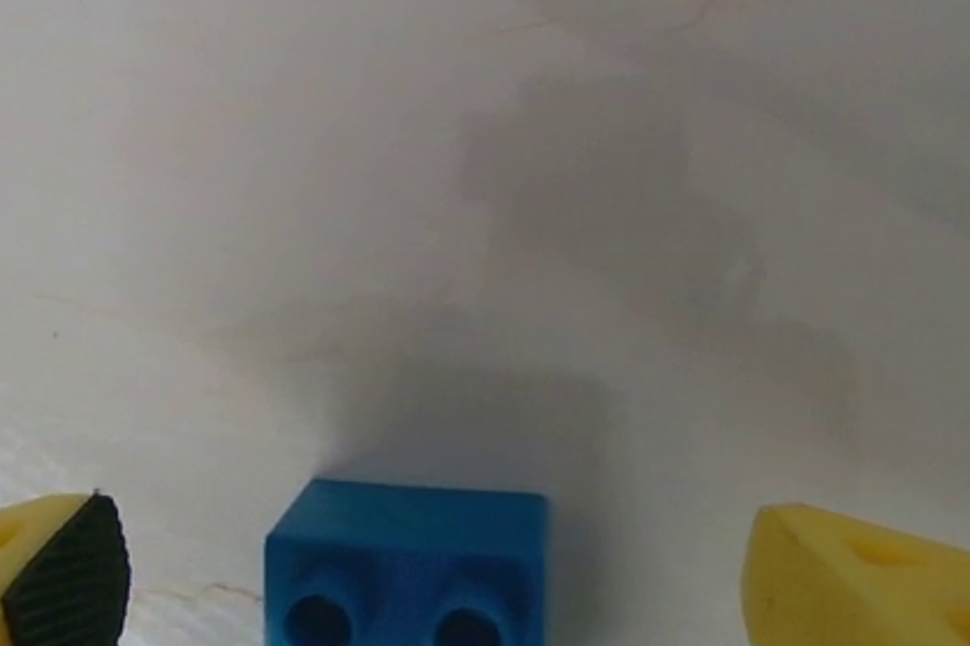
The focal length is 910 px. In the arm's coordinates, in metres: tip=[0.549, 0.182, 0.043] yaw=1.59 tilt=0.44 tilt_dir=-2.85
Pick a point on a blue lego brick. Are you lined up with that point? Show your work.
Blue lego brick: at (406, 621)
Where the gripper would land: (441, 512)
Gap right in the image ≈ -0.003 m
Gap up in the image ≈ -0.011 m
Image right, in the arm's axes = (cos(yaw), sin(yaw)) = (cos(1.59), sin(1.59)) = (-0.019, 1.000)
Image up, in the arm's axes = (-sin(yaw), cos(yaw)) = (-1.000, -0.019)
Move = gap right × image right + gap up × image up = -0.003 × (-0.019, 1.000) + (-0.011) × (-1.000, -0.019) = (0.011, -0.003) m
New position = tip + move = (0.549, 0.182) + (0.011, -0.003) = (0.560, 0.179) m
Distance to move = √(0.011² + (-0.003)²) = 0.011 m
Lined up (within 0.02 m)? 0.011 < 0.02, so yes
